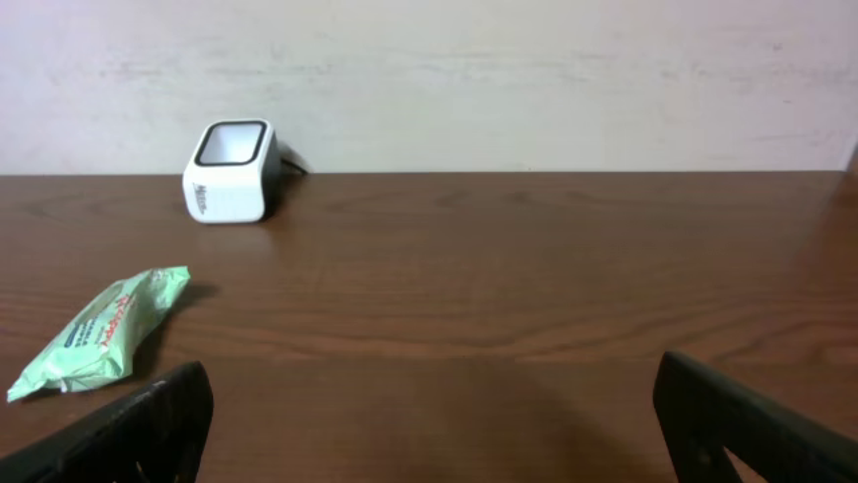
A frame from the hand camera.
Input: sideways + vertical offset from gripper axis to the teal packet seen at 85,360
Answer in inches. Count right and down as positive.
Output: -8.9, 4.7
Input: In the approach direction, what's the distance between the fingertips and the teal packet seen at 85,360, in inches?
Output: 6.0
